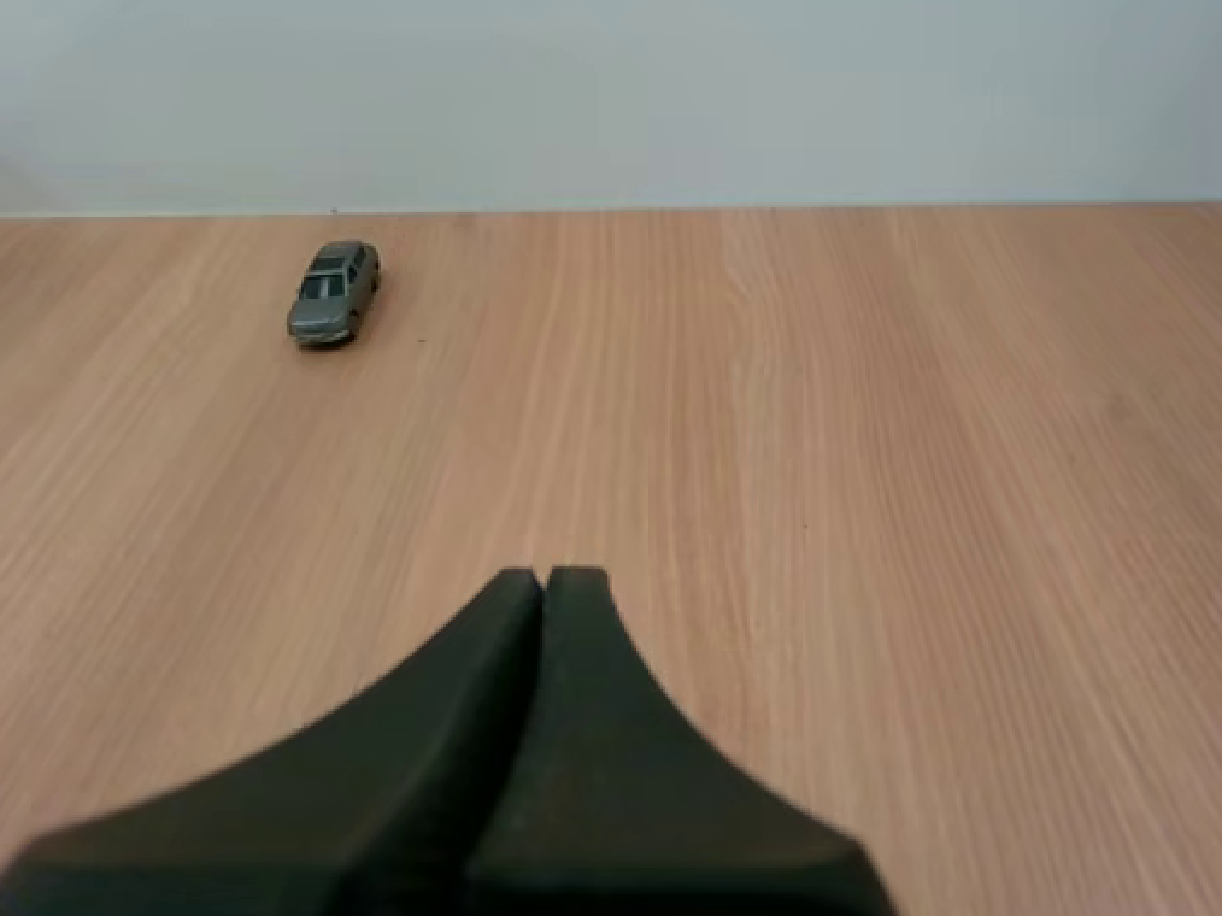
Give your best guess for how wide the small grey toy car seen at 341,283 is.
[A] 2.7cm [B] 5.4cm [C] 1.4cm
A
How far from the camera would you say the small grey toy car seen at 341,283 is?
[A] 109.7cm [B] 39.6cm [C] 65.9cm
B
